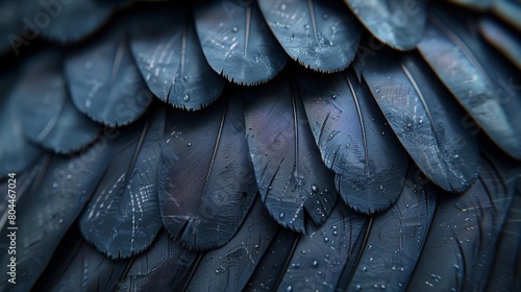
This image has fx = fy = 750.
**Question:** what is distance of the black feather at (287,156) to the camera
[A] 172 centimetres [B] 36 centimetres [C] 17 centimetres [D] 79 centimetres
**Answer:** [C] 17 centimetres

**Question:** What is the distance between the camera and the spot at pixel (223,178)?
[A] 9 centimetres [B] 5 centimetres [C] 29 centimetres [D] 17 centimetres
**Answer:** [D] 17 centimetres

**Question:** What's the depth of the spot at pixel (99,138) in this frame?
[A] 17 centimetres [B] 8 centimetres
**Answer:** [A] 17 centimetres

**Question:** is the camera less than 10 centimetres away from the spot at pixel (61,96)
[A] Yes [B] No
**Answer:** [B] No

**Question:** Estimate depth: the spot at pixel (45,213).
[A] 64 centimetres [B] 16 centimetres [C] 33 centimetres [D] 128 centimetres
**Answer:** [B] 16 centimetres

